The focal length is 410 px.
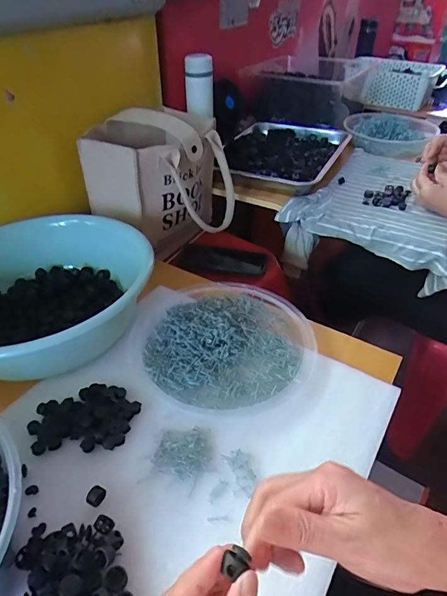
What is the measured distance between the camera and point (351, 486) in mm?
263

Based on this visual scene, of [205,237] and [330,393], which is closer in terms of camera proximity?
[330,393]

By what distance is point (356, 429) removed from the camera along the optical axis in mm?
478

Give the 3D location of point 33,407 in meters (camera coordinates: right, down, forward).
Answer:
(-0.225, 0.130, 0.485)

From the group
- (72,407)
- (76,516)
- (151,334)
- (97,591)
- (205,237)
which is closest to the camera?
(97,591)

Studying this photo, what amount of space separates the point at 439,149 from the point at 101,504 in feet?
2.567

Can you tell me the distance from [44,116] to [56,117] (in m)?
0.029

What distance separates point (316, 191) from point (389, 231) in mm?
173

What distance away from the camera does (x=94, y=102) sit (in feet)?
2.883

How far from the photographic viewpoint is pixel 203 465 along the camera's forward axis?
1.430 ft

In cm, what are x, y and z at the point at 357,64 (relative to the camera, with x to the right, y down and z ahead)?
(39.3, -68.2, 119.8)

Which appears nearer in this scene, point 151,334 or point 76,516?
point 76,516

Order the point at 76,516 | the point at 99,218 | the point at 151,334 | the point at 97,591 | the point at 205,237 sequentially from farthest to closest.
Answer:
1. the point at 205,237
2. the point at 99,218
3. the point at 151,334
4. the point at 76,516
5. the point at 97,591

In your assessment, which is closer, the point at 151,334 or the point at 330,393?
the point at 330,393

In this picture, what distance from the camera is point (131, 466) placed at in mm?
436

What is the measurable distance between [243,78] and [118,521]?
3.381 ft

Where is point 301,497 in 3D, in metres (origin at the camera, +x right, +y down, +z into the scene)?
(0.051, 0.130, 0.268)

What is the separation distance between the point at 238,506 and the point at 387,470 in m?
0.455

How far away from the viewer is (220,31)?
3.220 feet

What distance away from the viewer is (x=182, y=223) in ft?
2.590

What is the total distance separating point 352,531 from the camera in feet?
0.810

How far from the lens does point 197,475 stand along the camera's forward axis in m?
0.428

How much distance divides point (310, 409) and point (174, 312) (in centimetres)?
24.1
